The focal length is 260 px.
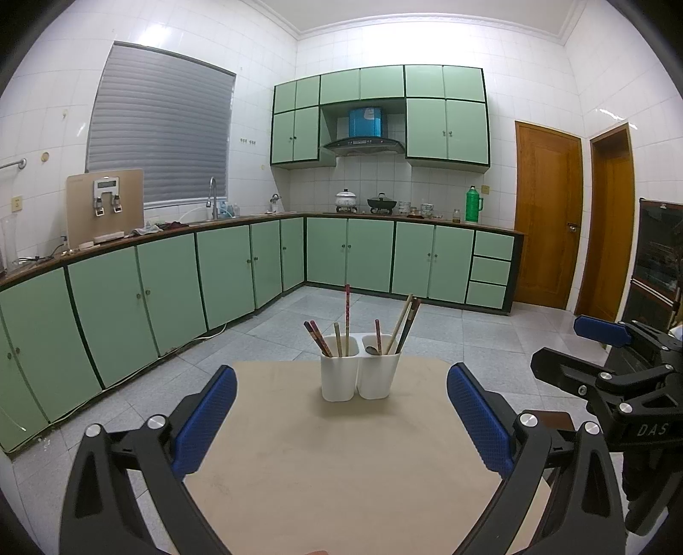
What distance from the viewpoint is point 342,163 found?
109.74 inches

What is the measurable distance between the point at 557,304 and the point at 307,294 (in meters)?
2.851

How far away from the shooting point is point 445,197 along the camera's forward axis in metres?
2.469

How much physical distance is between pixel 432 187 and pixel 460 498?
8.983ft

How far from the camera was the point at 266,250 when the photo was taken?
2.109m

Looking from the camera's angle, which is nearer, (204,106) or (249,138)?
(204,106)

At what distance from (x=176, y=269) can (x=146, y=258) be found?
0.738 ft

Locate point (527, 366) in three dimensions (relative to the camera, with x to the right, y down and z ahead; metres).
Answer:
(1.225, 0.497, 1.347)

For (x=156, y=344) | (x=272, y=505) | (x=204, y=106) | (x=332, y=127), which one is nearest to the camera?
(x=272, y=505)

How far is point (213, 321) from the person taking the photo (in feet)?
5.503

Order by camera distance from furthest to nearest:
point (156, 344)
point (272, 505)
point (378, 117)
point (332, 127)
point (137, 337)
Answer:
point (332, 127)
point (378, 117)
point (156, 344)
point (137, 337)
point (272, 505)

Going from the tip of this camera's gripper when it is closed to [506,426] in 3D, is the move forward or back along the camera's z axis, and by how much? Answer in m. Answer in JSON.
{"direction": "back", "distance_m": 0.061}

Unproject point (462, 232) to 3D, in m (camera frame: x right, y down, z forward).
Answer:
(1.052, -0.498, 2.044)

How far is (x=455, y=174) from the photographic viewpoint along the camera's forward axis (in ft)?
7.715

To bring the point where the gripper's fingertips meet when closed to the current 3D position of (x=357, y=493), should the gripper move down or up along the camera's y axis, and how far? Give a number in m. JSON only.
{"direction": "down", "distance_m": 0.259}

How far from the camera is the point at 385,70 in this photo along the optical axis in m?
1.871

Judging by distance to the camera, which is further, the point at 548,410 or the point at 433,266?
the point at 433,266

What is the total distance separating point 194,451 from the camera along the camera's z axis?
7.3 centimetres

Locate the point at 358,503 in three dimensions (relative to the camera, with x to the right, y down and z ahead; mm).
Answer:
(25, 300, 277)

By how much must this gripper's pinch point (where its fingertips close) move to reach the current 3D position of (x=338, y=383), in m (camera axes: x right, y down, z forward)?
(-0.004, 0.139, 0.339)

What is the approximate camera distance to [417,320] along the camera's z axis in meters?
2.027

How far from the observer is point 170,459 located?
5.9cm

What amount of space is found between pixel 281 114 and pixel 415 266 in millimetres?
2239

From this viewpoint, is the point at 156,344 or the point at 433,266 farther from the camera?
the point at 433,266

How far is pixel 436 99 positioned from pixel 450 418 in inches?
99.16

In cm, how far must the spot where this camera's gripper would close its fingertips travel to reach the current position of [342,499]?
30.4

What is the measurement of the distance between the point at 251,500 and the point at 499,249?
7.687 feet
